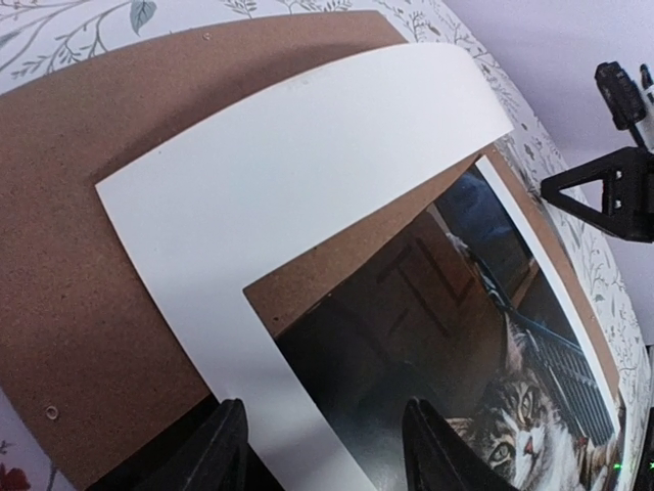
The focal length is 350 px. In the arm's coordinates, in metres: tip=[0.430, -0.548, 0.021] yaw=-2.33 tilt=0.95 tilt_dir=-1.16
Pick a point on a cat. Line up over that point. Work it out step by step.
Cat: pixel (516, 430)
Going straight down, the gripper lands at: (304, 413)
Offset right in the image ~ 0.125 m
Offset up in the image ~ -0.025 m
Image right, in the arm's axes = (cos(yaw), sin(yaw)) = (cos(-2.33), sin(-2.33)) = (-0.688, -0.725)
Image up, in the arm's axes = (-sin(yaw), cos(yaw)) = (0.725, -0.688)
Move = offset right * image right + offset up * image up = 0.125 * (-0.688, -0.725) + (-0.025) * (0.725, -0.688) = (-0.104, -0.073) m
Target = tip + move = (0.430, -0.548) + (-0.104, -0.073) = (0.326, -0.621) m
Length of the move = sqrt((-0.104)**2 + (-0.073)**2) = 0.127 m
Already lined up (within 0.02 m)? 0.127 >= 0.02, so no
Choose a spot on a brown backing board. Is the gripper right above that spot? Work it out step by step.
Brown backing board: pixel (89, 348)
Going straight down, the gripper lands at: (304, 413)
Offset right in the image ~ -0.069 m
Offset up in the image ~ 0.015 m
Image right, in the arm's axes = (cos(yaw), sin(yaw)) = (cos(-2.33), sin(-2.33)) = (-0.688, -0.725)
Image up, in the arm's axes = (-sin(yaw), cos(yaw)) = (0.725, -0.688)
Move = offset right * image right + offset up * image up = -0.069 * (-0.688, -0.725) + 0.015 * (0.725, -0.688) = (0.058, 0.040) m
Target = tip + move = (0.430, -0.548) + (0.058, 0.040) = (0.488, -0.508) m
Length of the move = sqrt(0.058**2 + 0.040**2) = 0.070 m
Lined up (within 0.02 m)? 0.070 >= 0.02, so no
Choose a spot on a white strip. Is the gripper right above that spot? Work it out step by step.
White strip: pixel (484, 166)
Going straight down, the gripper lands at: (304, 413)
Offset right in the image ~ 0.132 m
Offset up in the image ~ 0.142 m
Image right, in the arm's axes = (cos(yaw), sin(yaw)) = (cos(-2.33), sin(-2.33)) = (-0.688, -0.725)
Image up, in the arm's axes = (-sin(yaw), cos(yaw)) = (0.725, -0.688)
Move = offset right * image right + offset up * image up = 0.132 * (-0.688, -0.725) + 0.142 * (0.725, -0.688) = (0.012, -0.193) m
Target = tip + move = (0.430, -0.548) + (0.012, -0.193) = (0.442, -0.741) m
Length of the move = sqrt(0.012**2 + (-0.193)**2) = 0.193 m
Lined up (within 0.02 m)? 0.193 >= 0.02, so no
